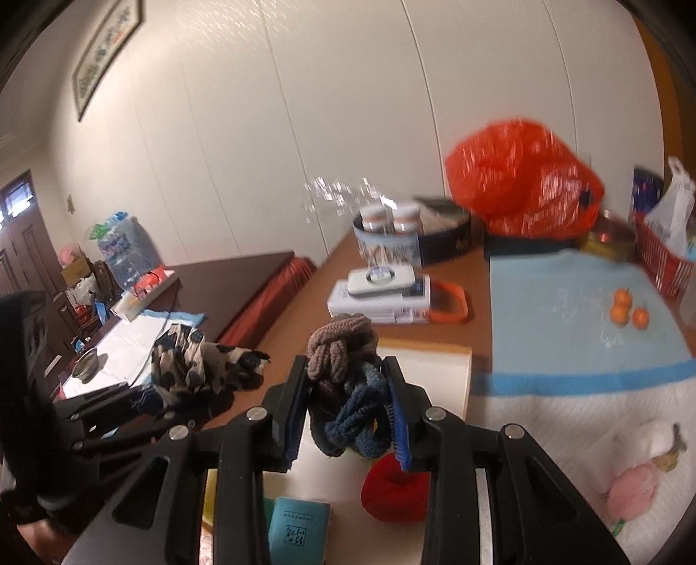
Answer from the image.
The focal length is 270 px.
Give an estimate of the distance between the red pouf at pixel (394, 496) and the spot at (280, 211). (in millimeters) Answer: 855 millimeters
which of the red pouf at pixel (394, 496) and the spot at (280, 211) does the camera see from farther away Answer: The spot at (280, 211)
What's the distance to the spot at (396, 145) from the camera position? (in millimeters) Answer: 614 millimeters
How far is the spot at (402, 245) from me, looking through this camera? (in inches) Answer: 18.6 inches
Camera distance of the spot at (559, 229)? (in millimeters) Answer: 347 millimeters
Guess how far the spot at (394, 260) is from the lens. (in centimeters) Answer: 49.5 centimeters
